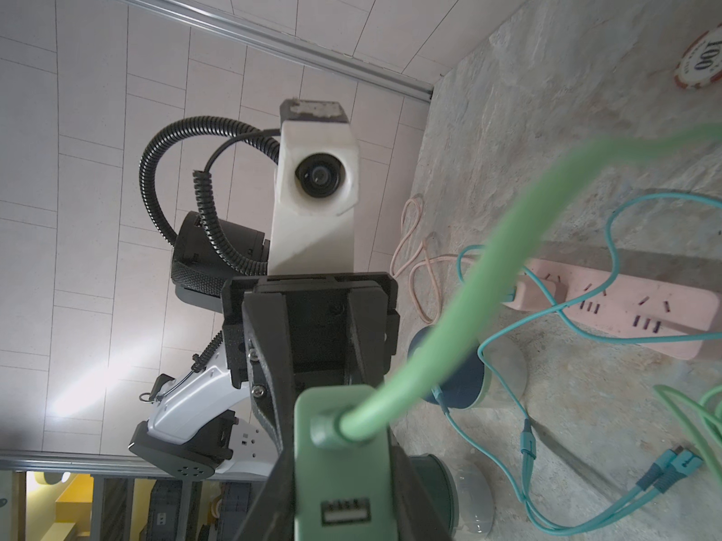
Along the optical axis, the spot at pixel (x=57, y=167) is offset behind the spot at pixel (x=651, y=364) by 15 in.
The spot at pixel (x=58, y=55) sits 24 in from the camera.
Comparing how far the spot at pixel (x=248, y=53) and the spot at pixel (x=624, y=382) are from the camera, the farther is the spot at pixel (x=248, y=53).
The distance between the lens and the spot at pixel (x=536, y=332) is 14 in.
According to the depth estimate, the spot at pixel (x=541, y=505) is 12 in from the camera.
